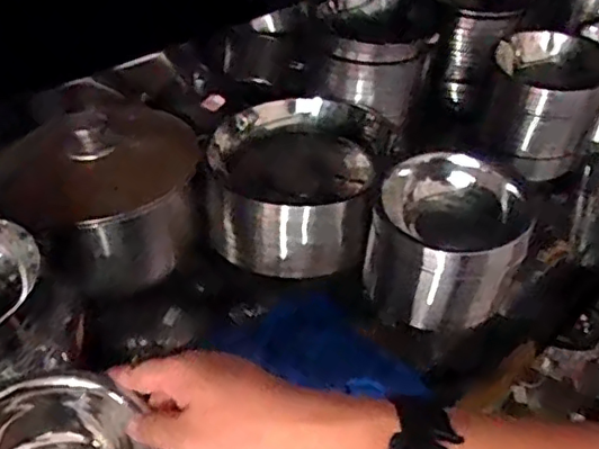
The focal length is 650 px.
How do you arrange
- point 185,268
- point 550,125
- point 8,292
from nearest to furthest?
point 8,292
point 550,125
point 185,268

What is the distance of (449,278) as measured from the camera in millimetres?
541

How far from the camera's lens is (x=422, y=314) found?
0.576 meters

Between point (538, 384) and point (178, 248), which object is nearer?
point (178, 248)

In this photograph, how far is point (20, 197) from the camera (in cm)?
63.8

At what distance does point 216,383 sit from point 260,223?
25.2 centimetres

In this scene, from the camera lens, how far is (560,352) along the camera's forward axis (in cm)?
105.8

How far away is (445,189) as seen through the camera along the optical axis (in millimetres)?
591

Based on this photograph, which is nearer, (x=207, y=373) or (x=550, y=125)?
(x=207, y=373)

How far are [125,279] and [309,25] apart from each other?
13.85 inches

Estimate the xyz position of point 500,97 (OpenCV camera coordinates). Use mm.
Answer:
(217, -138, 695)

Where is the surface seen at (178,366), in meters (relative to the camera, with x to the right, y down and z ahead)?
(-0.077, 0.090, 0.416)

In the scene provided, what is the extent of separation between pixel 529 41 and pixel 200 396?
1.833ft

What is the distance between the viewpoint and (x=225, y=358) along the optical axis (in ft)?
1.415

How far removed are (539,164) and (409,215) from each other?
0.252 metres

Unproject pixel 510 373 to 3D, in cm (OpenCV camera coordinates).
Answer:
(35.0, 24.6, 109.2)

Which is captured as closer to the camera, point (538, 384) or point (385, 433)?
point (385, 433)

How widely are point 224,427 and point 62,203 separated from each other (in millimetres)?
362

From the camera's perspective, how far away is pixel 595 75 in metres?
0.716

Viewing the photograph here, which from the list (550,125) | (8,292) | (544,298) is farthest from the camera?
(544,298)

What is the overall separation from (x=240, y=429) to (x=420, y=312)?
24.4 cm

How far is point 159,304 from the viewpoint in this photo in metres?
1.083

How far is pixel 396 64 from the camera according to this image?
72.3 centimetres
